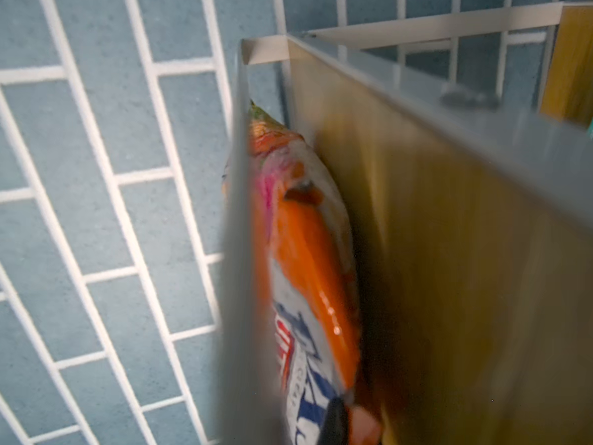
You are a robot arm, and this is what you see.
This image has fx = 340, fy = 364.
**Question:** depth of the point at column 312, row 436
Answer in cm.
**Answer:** 9.8

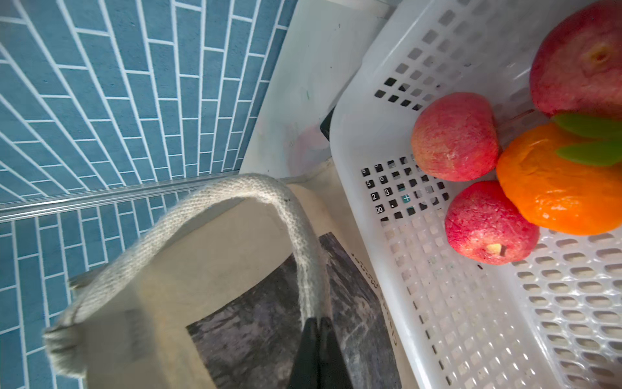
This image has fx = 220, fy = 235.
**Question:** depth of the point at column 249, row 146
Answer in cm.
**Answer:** 67.5

